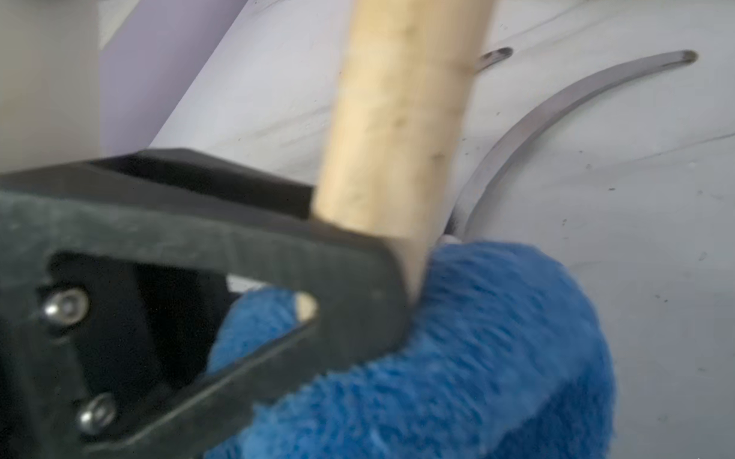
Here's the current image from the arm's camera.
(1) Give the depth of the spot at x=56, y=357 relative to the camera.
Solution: 2.8 in
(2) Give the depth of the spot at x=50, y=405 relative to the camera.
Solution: 2.9 in
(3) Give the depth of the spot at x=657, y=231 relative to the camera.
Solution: 8.5 in
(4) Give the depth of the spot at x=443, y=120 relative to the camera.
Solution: 2.5 in
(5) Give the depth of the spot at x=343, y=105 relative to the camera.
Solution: 2.6 in
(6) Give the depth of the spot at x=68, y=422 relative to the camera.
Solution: 2.9 in
